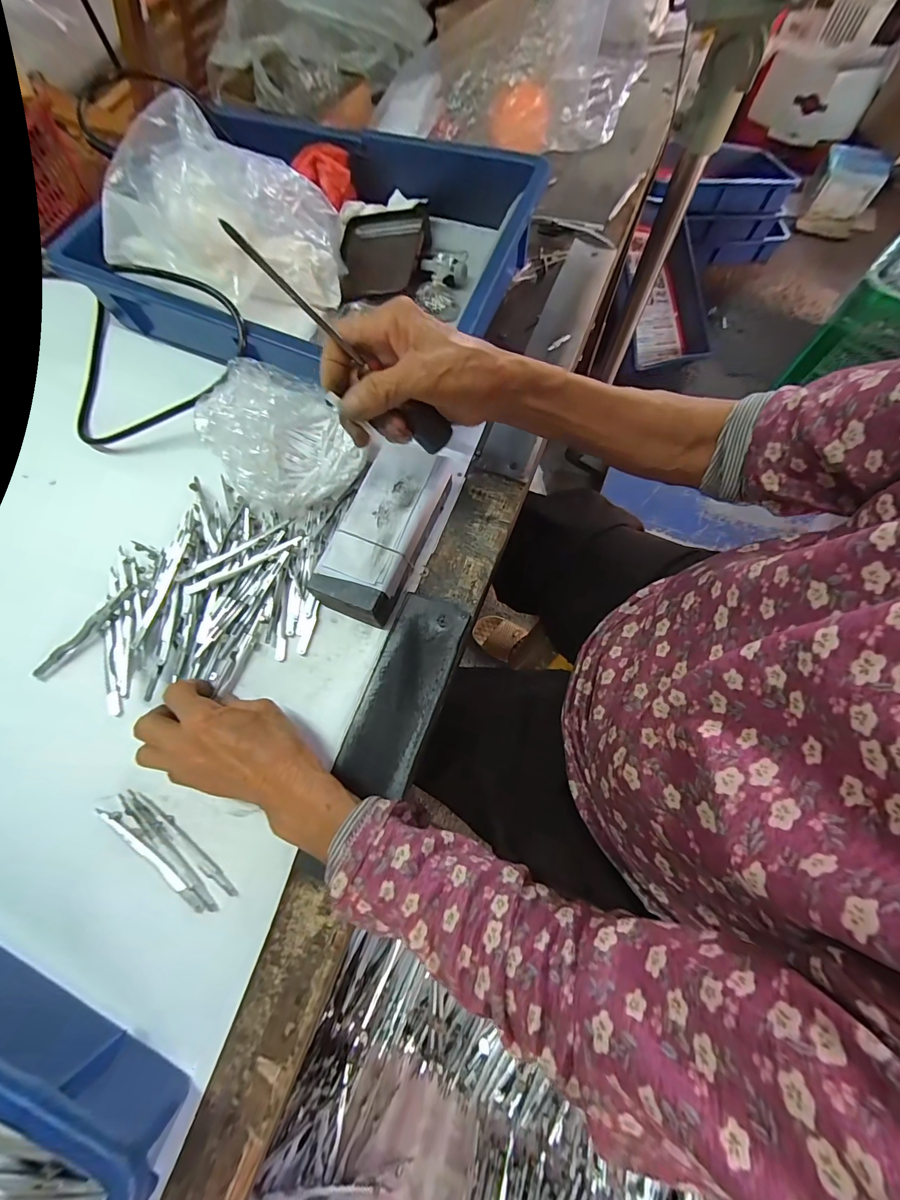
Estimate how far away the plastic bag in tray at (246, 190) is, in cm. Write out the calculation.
Edges: (105, 175), (342, 269)
True span ≈ 24.8 cm
Apparent span = sqrt((342 - 105)^2 + (269 - 175)^2) = 255 px
Focal length ≈ 410 px
Distance = focal length * true span / apparent span = 410 * 24.8 / 255 = 39.9 cm
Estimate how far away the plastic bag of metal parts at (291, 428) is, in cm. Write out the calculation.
Edges: (229, 363), (321, 505)
True span ≈ 15.1 cm
Apparent span = sqrt((321 - 229)^2 + (505 - 363)^2) = 169 px
Distance = focal length * true span / apparent span = 410 * 15.1 / 169 = 36.6 cm
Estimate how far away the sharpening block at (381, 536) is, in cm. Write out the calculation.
Edges: (421, 449), (341, 614)
True span ≈ 15.6 cm
Apparent span = sqrt((421 - 341)^2 + (614 - 449)^2) = 183 px
Distance = focal length * true span / apparent span = 410 * 15.6 / 183 = 35.0 cm
